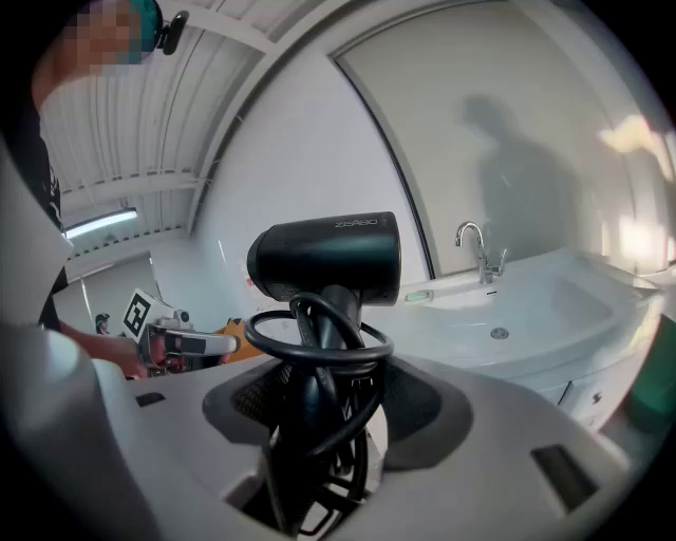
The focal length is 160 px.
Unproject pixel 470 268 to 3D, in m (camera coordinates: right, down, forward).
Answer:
(0.662, -0.007, 0.670)

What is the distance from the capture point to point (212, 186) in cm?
162.3

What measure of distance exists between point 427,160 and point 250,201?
136.0 centimetres

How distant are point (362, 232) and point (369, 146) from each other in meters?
0.80

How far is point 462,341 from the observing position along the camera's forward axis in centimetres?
37.9

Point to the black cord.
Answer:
(278, 341)

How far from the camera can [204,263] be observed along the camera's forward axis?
2.59 m

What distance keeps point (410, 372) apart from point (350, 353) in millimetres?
33

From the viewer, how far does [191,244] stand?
2593 mm

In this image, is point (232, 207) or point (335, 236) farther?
point (232, 207)

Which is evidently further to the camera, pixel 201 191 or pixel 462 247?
pixel 201 191

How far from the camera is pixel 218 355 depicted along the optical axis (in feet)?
0.56

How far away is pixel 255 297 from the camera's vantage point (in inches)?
42.04

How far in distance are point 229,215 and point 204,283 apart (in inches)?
82.44

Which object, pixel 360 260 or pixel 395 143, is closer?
pixel 360 260

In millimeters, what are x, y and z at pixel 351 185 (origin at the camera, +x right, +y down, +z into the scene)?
(62, -435, 759)

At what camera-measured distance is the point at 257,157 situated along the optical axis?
1073mm

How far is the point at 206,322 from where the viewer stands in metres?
2.50
